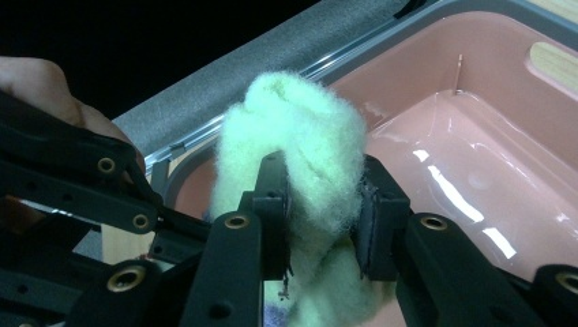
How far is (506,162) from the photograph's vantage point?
0.218 meters

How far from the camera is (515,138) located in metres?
0.223

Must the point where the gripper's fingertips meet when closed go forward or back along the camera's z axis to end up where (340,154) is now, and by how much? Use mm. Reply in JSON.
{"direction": "back", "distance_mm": 30}

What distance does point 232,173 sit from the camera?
91mm

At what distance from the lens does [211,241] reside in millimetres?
61

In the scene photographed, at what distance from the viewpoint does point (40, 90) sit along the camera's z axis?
0.108m

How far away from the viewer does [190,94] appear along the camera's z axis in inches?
47.68

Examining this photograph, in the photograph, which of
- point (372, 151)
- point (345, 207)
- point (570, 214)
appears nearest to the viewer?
point (345, 207)

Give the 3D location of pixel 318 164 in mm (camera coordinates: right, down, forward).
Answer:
(8, 0, 83)

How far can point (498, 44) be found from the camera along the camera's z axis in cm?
20.0

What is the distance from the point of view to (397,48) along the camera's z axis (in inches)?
8.17

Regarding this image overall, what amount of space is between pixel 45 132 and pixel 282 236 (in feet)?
0.259

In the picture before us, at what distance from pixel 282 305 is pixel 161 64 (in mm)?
1289

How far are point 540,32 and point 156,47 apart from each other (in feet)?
3.975

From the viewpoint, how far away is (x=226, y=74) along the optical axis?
1.195m

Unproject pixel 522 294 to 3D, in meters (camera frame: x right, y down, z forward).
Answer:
(0.048, 0.027, 0.060)

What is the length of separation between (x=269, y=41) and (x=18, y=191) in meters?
1.213

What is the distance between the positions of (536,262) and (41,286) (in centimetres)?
25.9

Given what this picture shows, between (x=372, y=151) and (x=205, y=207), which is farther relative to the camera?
(x=372, y=151)

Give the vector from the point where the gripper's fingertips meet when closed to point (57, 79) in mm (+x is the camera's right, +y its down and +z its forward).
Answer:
(-100, -39, 3)

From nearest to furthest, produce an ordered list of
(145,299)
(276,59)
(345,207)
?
(145,299) < (345,207) < (276,59)

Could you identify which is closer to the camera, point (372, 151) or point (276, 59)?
point (372, 151)

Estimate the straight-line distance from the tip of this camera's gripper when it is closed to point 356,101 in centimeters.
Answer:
13.9

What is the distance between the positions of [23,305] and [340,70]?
20.1 centimetres

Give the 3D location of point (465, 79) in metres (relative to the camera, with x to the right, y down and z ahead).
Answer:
(0.146, -0.069, 0.242)

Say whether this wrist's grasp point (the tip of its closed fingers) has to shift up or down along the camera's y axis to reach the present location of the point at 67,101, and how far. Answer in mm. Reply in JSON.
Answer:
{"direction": "up", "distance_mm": 31}

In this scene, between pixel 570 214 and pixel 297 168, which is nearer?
pixel 297 168
